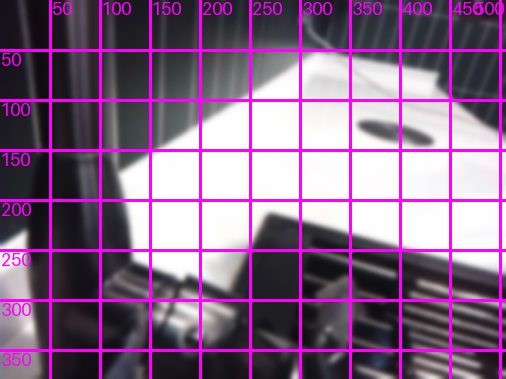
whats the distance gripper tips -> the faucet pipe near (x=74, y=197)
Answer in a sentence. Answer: That's about 7.6 cm.
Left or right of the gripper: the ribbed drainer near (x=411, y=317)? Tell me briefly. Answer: Looks like right.
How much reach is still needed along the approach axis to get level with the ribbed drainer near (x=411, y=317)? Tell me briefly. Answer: 18.6 cm in the pointing direction.
